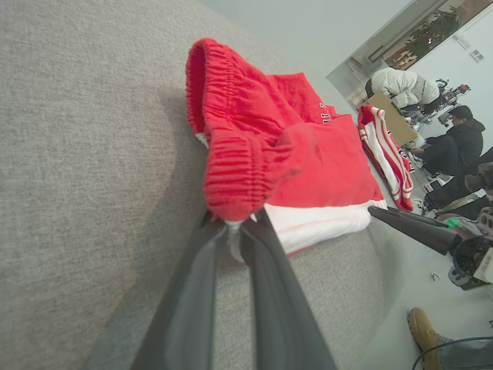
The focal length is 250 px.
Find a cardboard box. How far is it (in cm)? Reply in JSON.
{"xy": [404, 134], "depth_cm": 243.3}
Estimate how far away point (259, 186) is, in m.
0.084
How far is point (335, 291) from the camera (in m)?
0.200
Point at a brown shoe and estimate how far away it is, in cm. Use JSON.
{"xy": [424, 335], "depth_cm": 87.6}
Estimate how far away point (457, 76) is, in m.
3.070
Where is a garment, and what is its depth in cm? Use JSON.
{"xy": [411, 90], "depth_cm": 269.6}
